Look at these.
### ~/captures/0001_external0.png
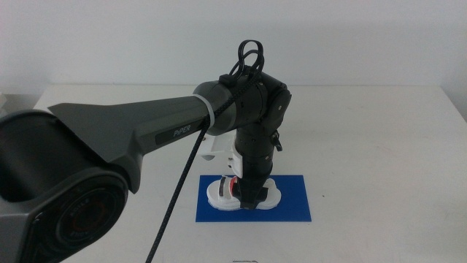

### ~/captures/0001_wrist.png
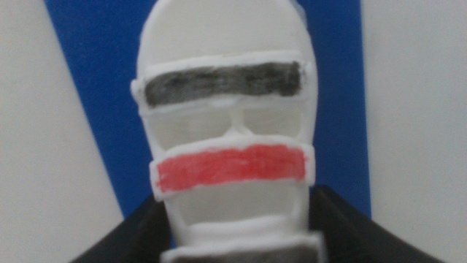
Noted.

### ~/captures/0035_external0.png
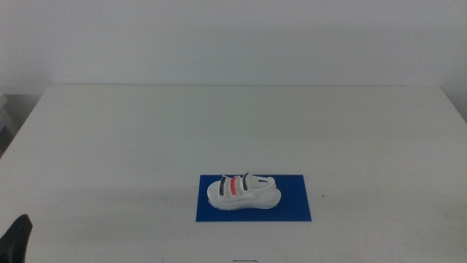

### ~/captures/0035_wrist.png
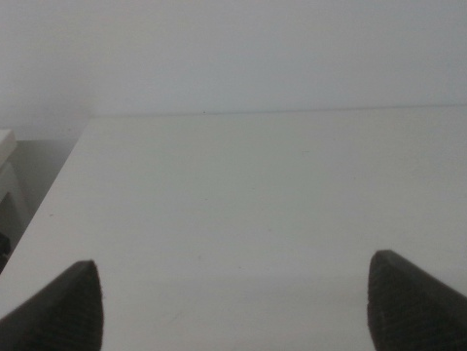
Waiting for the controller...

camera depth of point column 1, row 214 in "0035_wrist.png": 0.63 meters
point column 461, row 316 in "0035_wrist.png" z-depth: 0.08 meters
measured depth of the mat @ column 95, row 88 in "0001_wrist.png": 0.13 meters
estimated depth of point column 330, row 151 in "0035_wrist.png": 0.54 meters
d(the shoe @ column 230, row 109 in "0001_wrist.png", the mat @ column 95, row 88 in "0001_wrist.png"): 0.07 meters
